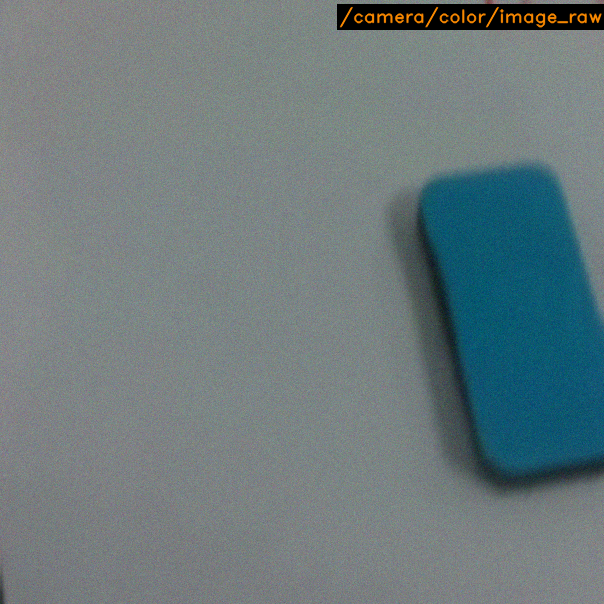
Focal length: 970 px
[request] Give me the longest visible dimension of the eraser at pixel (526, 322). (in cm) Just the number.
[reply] 12.7
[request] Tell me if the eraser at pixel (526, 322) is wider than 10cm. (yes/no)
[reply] no
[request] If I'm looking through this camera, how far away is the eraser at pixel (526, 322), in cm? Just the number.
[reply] 37.1
